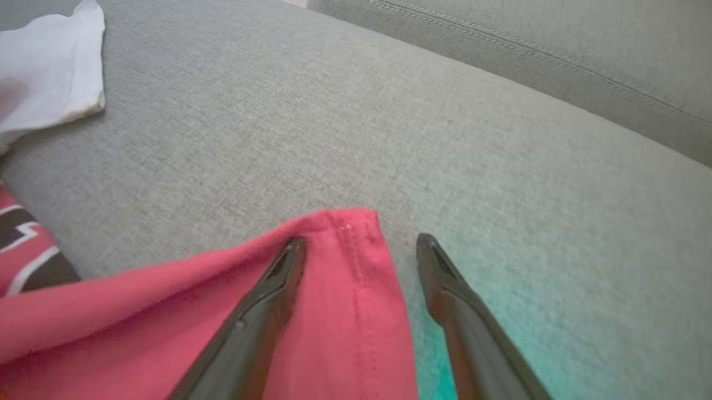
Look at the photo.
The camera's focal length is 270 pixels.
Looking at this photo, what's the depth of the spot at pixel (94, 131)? Around 126 mm.
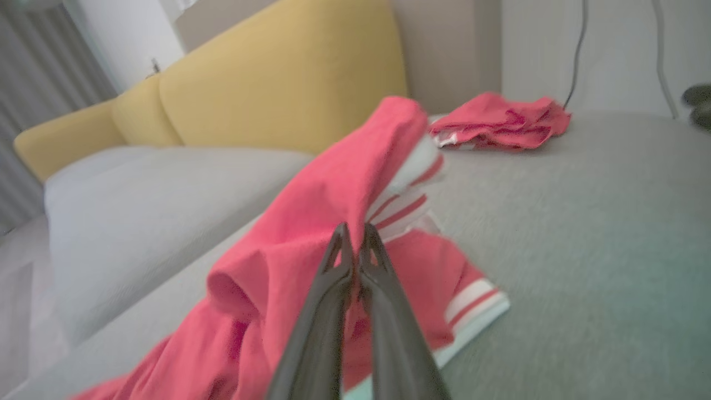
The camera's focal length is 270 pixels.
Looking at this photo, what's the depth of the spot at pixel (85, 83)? Around 2442 mm.
